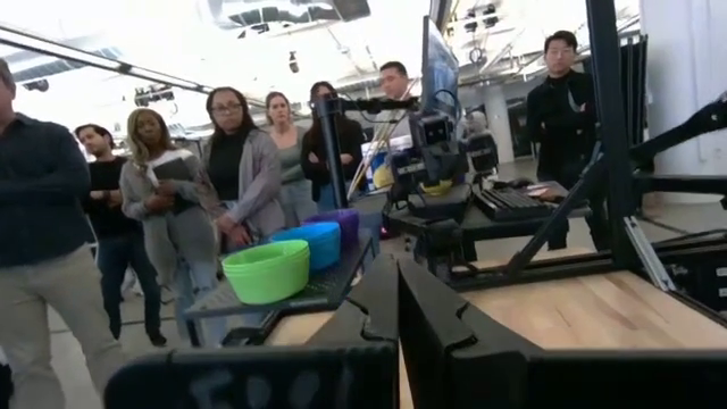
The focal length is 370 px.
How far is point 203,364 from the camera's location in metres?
0.036

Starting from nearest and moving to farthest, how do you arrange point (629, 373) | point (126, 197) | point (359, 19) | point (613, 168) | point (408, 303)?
point (629, 373) < point (408, 303) < point (613, 168) < point (126, 197) < point (359, 19)

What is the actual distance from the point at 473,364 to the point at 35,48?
15.974 feet

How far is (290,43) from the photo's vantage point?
13.452 ft

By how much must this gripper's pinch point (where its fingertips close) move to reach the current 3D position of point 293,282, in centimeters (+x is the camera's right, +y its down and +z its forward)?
(-12.1, 9.3, 44.7)

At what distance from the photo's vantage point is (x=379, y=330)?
6.4 centimetres

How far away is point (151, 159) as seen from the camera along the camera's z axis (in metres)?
2.112

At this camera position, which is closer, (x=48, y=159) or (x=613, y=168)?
(x=613, y=168)

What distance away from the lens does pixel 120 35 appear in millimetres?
3681

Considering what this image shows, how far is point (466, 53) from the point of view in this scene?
4.191m

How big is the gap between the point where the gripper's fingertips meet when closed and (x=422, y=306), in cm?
3.4

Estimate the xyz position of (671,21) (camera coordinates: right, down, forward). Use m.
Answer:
(2.687, -1.649, 3.207)

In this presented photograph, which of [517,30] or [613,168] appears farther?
[517,30]

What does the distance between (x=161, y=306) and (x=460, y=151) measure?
2.998m

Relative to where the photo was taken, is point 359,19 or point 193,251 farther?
point 359,19

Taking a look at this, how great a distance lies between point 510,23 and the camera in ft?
13.171

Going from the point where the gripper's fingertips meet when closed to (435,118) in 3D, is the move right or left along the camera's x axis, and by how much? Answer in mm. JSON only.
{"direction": "right", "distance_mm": 110}

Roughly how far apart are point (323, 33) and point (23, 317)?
3.604 metres

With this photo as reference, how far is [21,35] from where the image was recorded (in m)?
3.378

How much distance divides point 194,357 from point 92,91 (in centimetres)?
506.0

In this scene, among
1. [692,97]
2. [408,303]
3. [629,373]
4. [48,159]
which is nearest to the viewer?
[629,373]

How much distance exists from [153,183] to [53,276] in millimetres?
698

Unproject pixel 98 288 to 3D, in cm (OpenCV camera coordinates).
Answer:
(-130.1, 38.7, 176.3)

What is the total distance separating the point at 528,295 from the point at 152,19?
436.5 cm

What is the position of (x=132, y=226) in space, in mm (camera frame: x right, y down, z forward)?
(-1587, 125, 2469)

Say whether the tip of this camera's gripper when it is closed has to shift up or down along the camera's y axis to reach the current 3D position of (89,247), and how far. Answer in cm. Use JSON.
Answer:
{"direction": "down", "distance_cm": 16.1}

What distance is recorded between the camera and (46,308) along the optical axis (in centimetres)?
165.8
